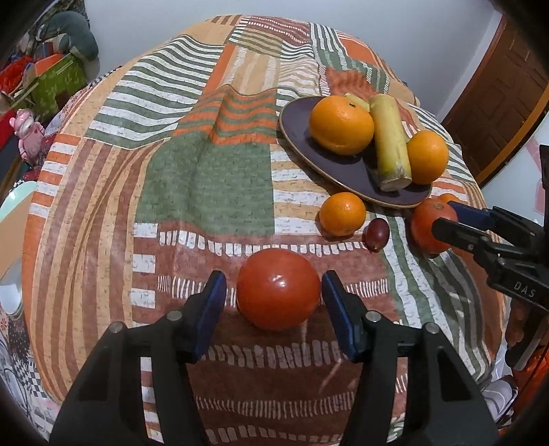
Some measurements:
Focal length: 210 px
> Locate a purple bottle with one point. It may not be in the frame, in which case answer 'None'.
None
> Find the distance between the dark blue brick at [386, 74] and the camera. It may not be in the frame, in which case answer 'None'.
None
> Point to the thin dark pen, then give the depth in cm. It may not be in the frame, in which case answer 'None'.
None
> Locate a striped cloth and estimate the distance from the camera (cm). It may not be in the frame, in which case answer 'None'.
[206, 178], 16.0 centimeters
